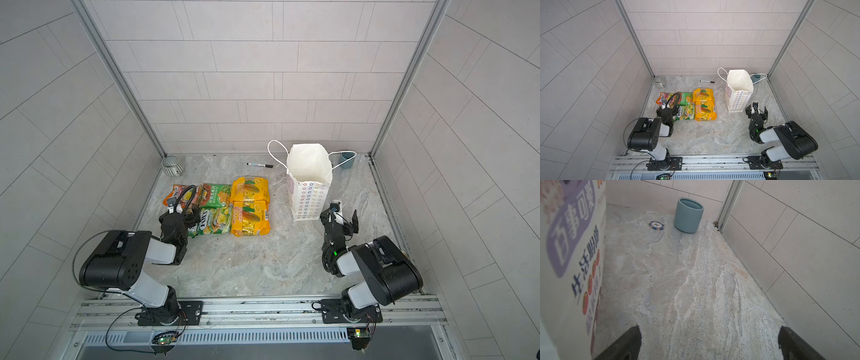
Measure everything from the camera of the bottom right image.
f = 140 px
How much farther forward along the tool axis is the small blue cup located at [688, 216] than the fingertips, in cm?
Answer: 32.8 cm
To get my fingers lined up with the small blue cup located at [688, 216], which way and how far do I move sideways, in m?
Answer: 0.050 m left
